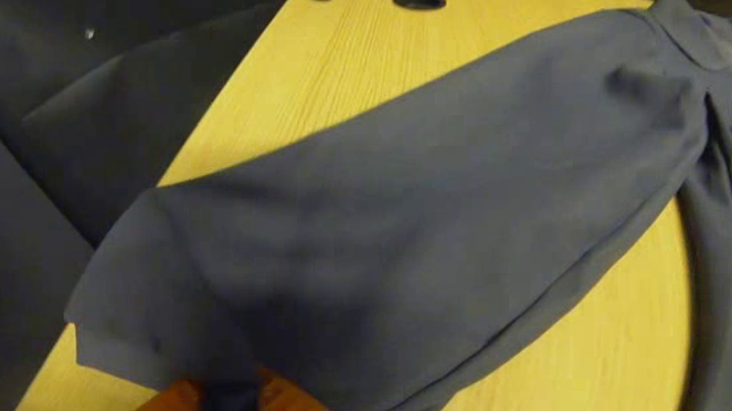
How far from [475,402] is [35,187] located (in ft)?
1.79

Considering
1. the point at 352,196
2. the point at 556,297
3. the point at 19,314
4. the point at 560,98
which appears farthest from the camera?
the point at 19,314

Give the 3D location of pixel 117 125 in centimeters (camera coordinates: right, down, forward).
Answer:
(-31.9, -12.1, 47.4)

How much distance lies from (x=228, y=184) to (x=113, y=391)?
5.10 inches

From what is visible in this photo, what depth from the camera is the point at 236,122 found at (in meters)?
0.28

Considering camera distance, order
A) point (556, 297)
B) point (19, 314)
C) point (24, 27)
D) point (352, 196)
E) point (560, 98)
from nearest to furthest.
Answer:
point (556, 297)
point (352, 196)
point (560, 98)
point (24, 27)
point (19, 314)

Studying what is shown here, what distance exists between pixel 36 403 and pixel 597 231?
0.888 ft

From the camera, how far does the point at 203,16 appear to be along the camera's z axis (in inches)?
18.53

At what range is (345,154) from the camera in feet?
0.75

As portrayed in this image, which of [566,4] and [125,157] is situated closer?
[566,4]

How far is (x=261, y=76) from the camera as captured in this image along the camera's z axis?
12.58 inches

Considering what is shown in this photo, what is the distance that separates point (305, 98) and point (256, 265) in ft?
0.53

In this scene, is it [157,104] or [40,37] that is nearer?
[40,37]

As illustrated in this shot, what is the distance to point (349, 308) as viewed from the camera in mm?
168

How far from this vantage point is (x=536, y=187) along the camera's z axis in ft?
0.68

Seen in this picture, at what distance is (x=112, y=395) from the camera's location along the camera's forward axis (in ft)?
0.43

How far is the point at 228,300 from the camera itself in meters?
0.17

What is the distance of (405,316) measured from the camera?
164 mm

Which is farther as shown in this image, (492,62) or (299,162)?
(492,62)

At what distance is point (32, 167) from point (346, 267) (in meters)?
0.47

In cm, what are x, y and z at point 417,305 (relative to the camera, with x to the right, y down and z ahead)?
(2.2, 4.5, 16.7)

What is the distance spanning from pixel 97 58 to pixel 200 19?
0.486 feet

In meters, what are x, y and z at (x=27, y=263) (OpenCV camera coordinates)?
(-0.434, 0.096, 0.421)
